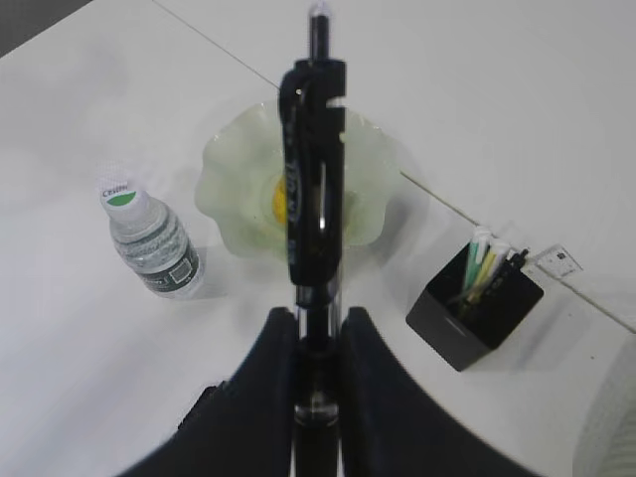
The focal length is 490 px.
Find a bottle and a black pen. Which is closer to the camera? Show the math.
Bottle: at (152, 244), depth ≈ 42.1 cm
Black pen: at (313, 179), depth ≈ 9.7 cm
Comparison: 9.7 < 42.1
Closer: black pen
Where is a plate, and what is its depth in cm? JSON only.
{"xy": [372, 169], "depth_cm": 55.9}
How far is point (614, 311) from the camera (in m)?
0.51
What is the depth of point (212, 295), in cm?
52.1
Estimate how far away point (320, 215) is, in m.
0.10
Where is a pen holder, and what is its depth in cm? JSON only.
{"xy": [477, 318], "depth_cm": 43.1}
